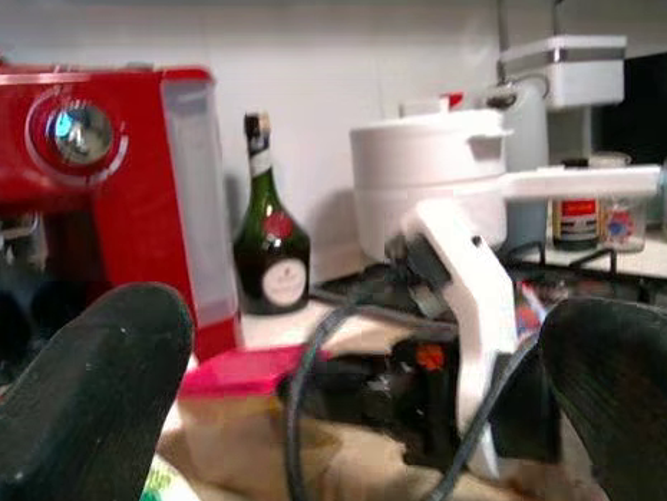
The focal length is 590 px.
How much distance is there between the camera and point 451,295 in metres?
0.24

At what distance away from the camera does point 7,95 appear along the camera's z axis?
0.40 m

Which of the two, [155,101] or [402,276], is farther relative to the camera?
[155,101]

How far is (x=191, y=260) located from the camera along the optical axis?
0.50 m

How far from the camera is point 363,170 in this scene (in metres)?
0.69

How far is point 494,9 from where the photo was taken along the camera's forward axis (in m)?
1.02

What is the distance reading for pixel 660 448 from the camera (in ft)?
0.24

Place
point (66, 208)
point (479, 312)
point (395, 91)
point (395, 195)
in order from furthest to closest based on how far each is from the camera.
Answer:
point (395, 91)
point (395, 195)
point (66, 208)
point (479, 312)

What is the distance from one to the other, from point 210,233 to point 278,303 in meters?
0.18

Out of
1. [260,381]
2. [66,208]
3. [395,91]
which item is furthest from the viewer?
[395,91]

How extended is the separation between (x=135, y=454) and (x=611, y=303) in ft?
0.24

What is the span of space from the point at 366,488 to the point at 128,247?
26.7 centimetres

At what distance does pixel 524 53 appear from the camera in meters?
0.99

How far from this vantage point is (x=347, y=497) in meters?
0.32

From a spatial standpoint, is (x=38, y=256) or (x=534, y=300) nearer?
(x=534, y=300)

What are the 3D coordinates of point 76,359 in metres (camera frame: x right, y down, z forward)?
(-0.030, 0.013, 0.068)

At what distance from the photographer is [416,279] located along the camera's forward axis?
0.829 ft

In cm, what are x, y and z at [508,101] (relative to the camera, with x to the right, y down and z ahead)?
(24.9, -21.3, 84.5)

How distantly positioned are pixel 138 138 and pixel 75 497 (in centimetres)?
43.4

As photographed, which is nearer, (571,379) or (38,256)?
(571,379)

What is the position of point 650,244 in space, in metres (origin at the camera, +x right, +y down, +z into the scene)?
(0.455, -0.008, 0.849)

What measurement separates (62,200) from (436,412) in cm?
33.6

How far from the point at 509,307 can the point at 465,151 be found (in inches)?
17.14
